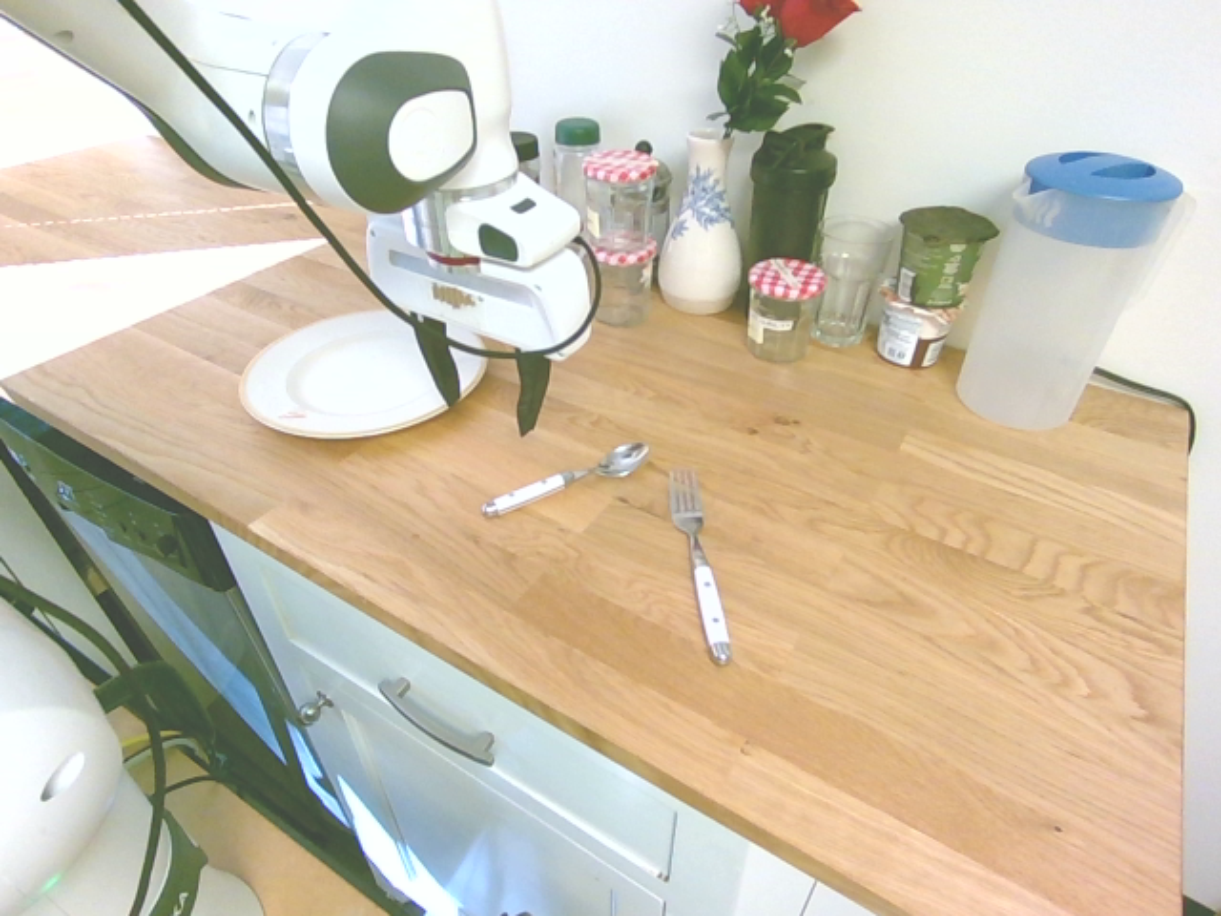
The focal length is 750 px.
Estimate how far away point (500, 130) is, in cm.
49.9
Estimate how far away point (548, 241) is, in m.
0.507
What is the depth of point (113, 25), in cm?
37.4
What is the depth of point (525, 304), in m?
0.546
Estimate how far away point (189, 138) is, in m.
0.437
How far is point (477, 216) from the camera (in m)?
0.502
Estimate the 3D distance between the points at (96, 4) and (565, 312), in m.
0.298
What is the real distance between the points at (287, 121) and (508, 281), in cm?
18.3
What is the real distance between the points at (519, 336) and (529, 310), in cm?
2.8
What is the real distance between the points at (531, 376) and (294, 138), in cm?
24.6
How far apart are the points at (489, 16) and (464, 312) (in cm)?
20.5
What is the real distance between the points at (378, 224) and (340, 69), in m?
0.203
